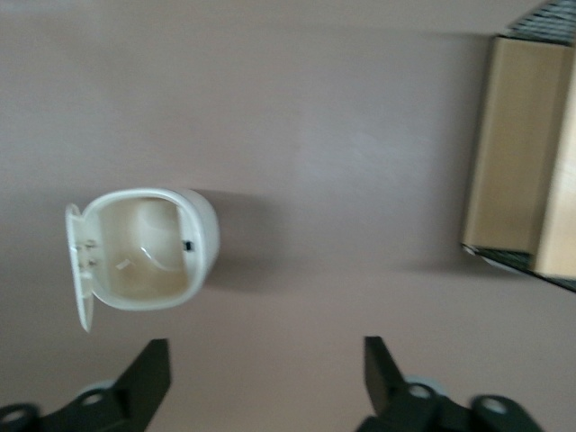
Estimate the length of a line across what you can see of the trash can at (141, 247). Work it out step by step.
Real size ≈ 13.4 cm
Edge pixels: (126, 190), (159, 308)
Size in pixels = sqrt((159 - 126)^2 + (308 - 190)^2) = 123 px
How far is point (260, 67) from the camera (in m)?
0.471
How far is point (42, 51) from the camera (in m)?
0.459
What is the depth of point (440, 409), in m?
0.092
